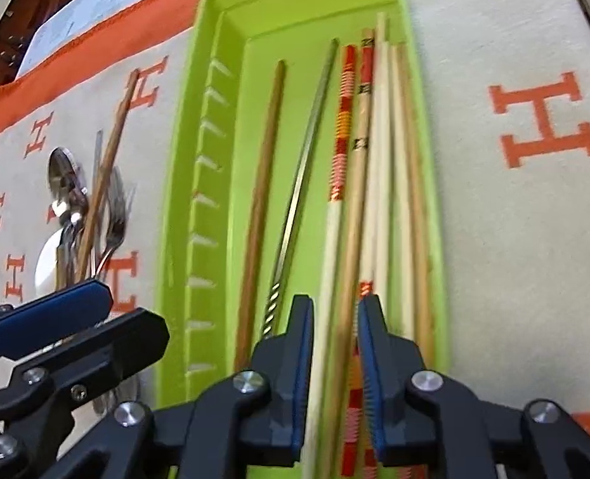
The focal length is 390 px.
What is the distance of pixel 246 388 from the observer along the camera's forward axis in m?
0.08

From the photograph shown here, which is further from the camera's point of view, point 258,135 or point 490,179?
point 258,135

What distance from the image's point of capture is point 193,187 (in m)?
0.18

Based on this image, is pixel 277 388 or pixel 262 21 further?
pixel 262 21

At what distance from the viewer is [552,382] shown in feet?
0.39

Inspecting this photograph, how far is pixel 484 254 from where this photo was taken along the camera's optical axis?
0.14m

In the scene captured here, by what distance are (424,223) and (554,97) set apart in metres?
0.09

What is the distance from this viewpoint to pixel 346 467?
145mm

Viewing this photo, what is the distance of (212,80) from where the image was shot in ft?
0.62

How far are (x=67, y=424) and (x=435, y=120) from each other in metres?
0.19

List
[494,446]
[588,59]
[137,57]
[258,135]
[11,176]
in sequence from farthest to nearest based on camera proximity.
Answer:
[11,176] → [137,57] → [258,135] → [588,59] → [494,446]

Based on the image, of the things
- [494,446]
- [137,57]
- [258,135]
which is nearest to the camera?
[494,446]

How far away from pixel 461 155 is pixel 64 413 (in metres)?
0.18

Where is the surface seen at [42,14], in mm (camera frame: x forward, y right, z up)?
(527, -495, 403)

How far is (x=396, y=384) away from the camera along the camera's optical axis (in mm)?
78

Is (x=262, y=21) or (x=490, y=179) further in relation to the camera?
(x=262, y=21)

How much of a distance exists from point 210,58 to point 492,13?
15.4 cm

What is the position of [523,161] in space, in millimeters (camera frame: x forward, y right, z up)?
(142, 97, 32)

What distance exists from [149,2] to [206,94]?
7.76 inches

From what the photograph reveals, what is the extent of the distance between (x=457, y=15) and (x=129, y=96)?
234 mm

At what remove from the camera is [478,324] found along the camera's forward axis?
0.14 m

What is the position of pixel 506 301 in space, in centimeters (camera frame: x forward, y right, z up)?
(13.7, 8.3, -2.6)

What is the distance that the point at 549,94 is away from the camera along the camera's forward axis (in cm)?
13.8
